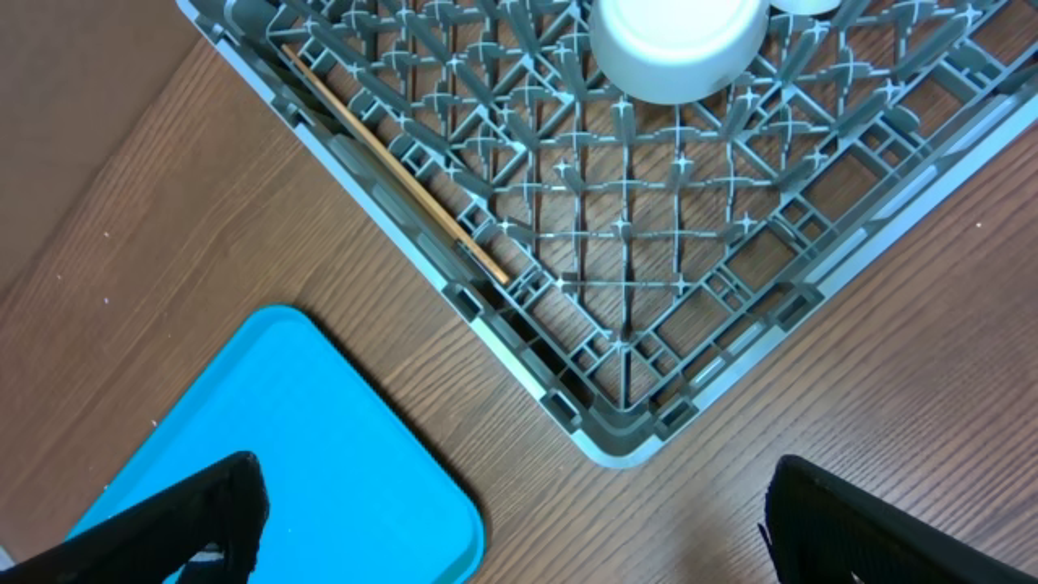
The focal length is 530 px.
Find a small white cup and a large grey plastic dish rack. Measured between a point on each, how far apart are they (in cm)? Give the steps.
Small white cup: pixel (672, 46), depth ≈ 31.5 cm
Large grey plastic dish rack: pixel (621, 414), depth ≈ 39.1 cm
Gap across the image ≈ 24.0 cm
Depth gap = 39.1 − 31.5 = 7.6 cm
Distance = √(gap across the image² + depth gap²) = √(24.0² + 7.6²) = 25.2 cm
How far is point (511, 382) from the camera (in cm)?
44.1
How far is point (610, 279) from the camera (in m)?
0.412
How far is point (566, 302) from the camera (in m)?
0.417
